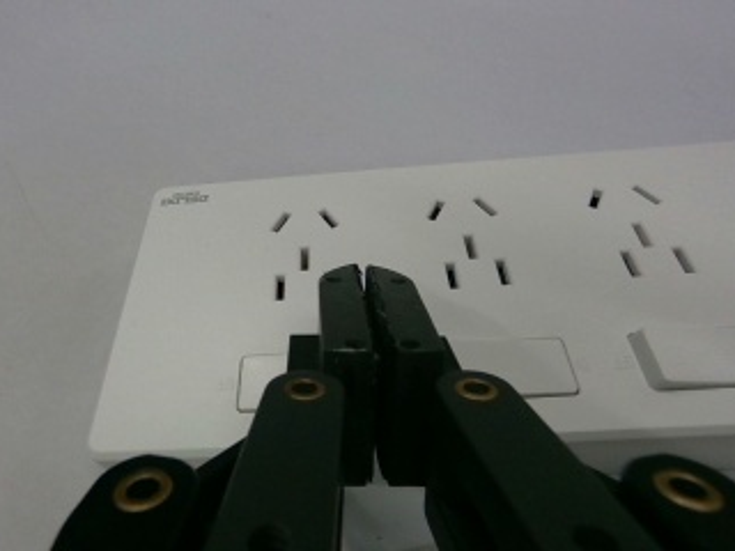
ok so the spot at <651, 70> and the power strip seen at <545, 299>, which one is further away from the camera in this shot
The spot at <651, 70>.
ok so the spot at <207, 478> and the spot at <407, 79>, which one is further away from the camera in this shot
The spot at <407, 79>.
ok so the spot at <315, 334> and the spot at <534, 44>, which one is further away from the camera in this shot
The spot at <534, 44>.
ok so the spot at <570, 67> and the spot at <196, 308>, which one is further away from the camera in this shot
The spot at <570, 67>.
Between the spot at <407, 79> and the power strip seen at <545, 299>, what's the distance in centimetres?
14.1 centimetres.
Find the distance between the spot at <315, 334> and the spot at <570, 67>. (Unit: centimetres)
19.1 centimetres.
